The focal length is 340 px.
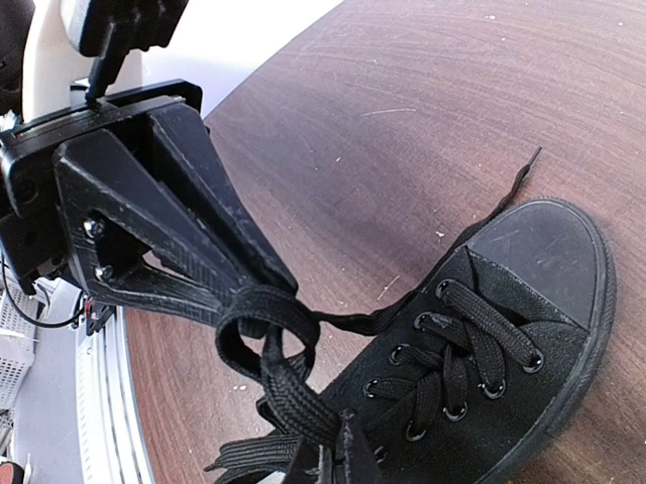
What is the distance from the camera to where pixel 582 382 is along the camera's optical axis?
0.09 m

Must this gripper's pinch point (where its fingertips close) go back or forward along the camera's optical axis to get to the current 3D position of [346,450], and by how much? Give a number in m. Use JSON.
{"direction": "back", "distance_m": 0.024}

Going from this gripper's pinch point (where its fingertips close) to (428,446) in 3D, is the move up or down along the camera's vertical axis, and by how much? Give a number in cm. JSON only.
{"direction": "down", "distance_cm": 1.9}

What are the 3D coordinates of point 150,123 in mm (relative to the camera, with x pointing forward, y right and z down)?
(102, -61, -40)

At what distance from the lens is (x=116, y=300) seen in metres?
0.11

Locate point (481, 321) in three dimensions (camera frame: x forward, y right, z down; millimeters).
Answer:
(113, 56, 29)

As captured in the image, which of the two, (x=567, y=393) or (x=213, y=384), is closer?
(x=567, y=393)

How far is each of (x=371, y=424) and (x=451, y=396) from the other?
0.098ft

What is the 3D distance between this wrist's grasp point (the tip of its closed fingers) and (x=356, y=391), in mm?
32

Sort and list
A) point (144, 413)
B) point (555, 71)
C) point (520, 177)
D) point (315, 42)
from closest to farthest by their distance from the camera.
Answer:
point (520, 177), point (555, 71), point (144, 413), point (315, 42)

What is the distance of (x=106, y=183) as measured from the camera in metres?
0.08

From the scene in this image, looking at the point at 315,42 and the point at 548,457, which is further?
the point at 315,42

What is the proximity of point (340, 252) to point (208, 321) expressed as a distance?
0.14 metres

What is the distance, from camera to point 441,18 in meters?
0.33

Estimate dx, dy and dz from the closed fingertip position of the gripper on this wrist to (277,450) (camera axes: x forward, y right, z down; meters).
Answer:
(0.012, -0.020, 0.019)

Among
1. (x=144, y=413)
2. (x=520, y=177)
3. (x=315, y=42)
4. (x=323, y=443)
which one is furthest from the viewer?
(x=315, y=42)

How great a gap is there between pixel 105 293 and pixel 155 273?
0.88 inches

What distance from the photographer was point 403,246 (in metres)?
0.20

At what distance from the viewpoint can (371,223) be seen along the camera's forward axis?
227 millimetres

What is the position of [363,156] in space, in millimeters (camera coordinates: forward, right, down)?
(266, 28, -66)

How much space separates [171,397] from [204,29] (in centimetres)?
55.9

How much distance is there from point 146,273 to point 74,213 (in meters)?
0.04

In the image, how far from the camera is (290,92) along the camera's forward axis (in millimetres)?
406

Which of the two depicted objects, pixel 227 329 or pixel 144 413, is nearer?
pixel 227 329

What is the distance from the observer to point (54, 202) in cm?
8.5

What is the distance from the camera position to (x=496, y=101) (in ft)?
0.73

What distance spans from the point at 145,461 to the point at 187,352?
4.24 inches
